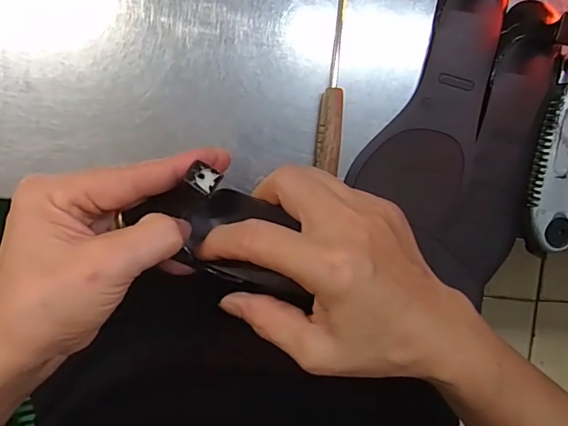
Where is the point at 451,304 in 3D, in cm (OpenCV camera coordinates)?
(9.1, 4.9, 25.0)

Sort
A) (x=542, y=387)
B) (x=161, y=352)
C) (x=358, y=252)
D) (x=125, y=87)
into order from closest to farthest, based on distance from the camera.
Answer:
1. (x=358, y=252)
2. (x=542, y=387)
3. (x=125, y=87)
4. (x=161, y=352)

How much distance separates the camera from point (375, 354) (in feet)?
0.748

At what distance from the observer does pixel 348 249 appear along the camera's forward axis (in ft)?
0.717

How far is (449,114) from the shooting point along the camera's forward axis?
0.341m

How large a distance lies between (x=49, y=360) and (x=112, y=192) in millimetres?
87

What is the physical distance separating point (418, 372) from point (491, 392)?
49 millimetres

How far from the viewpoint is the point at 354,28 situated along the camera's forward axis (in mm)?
339

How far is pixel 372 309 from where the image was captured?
220 mm

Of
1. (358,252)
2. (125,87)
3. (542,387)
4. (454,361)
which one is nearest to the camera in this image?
(358,252)

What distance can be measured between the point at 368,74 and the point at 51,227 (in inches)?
9.16

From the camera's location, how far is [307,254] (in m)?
0.219

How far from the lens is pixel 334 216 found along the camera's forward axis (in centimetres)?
23.0

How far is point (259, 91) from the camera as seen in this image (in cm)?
33.4

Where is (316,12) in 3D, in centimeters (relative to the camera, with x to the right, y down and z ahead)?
(2.4, -14.1, 33.2)

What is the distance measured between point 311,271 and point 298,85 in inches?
6.48

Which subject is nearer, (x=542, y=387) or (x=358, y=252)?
(x=358, y=252)

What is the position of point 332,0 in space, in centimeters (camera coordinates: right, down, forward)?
(3.5, -15.0, 33.2)

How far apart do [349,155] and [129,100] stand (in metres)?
0.158

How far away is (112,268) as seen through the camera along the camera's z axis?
8.75 inches

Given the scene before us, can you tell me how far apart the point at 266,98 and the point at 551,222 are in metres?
0.233

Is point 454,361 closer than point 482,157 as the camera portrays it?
Yes
